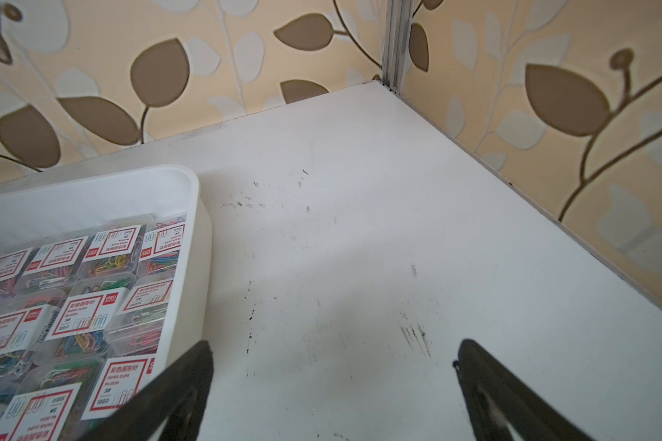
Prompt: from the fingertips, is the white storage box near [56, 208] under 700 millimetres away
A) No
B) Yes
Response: B

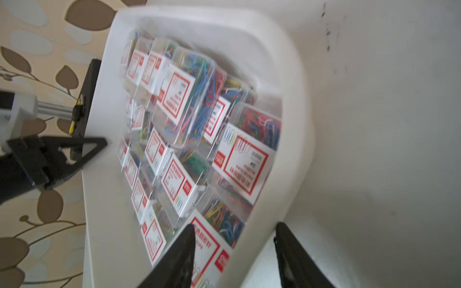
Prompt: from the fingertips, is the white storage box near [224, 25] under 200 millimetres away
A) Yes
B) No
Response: A

